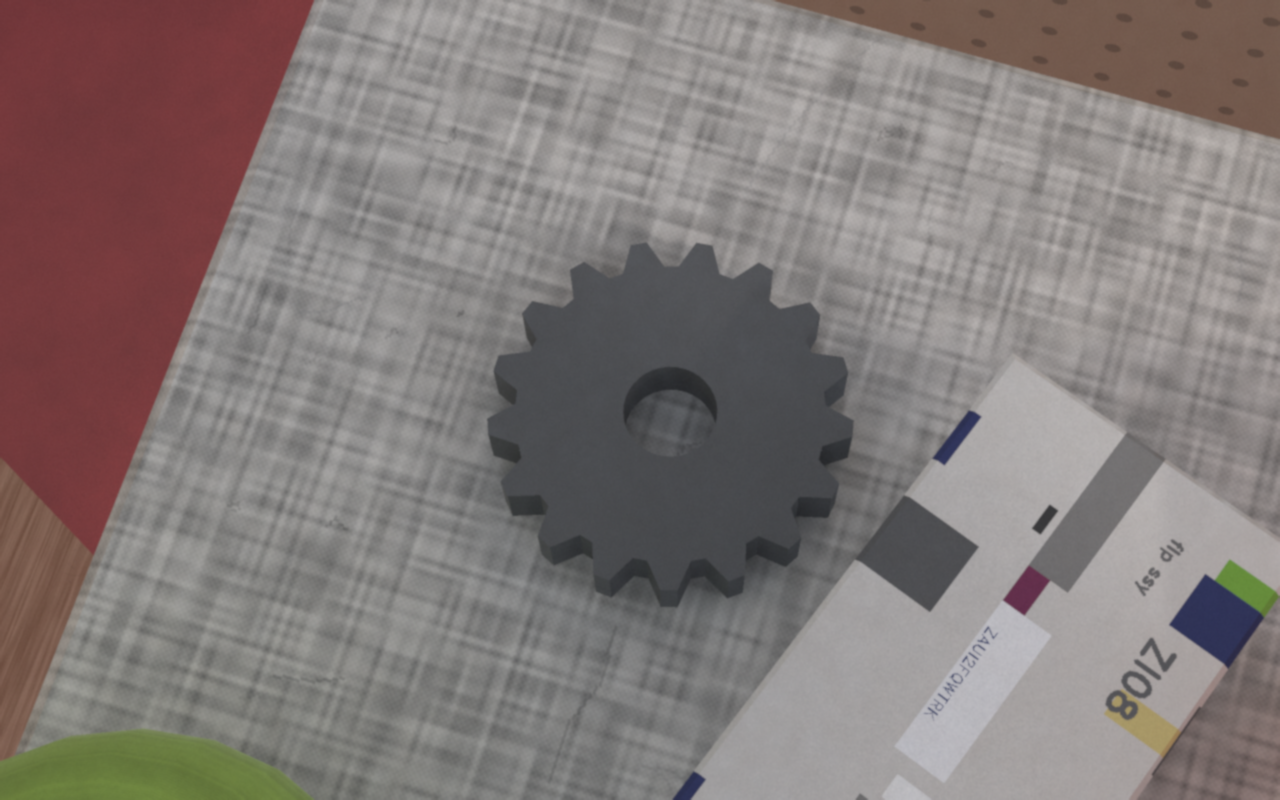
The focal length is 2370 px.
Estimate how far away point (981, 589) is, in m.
0.291
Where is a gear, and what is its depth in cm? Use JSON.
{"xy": [698, 488], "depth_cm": 32.5}
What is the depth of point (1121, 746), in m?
0.285
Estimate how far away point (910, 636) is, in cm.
28.9
